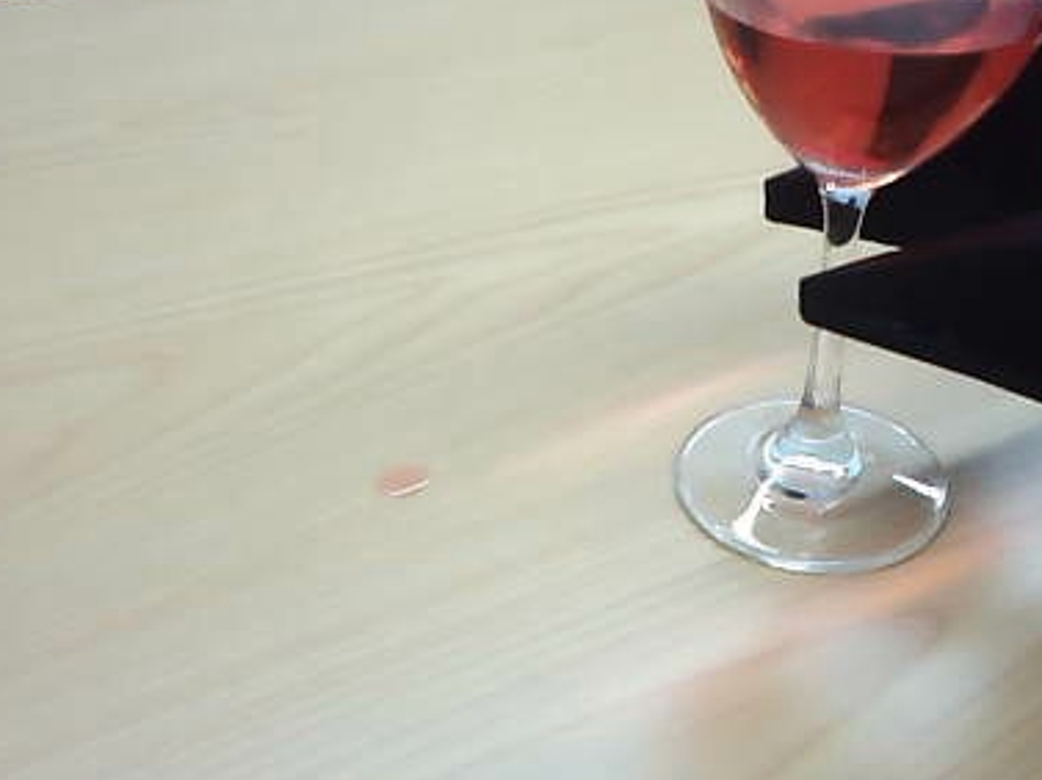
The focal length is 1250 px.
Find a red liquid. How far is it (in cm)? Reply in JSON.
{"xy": [866, 56], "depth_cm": 21.9}
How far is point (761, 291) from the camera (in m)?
0.430
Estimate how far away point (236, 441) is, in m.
0.350
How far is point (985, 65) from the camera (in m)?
0.224
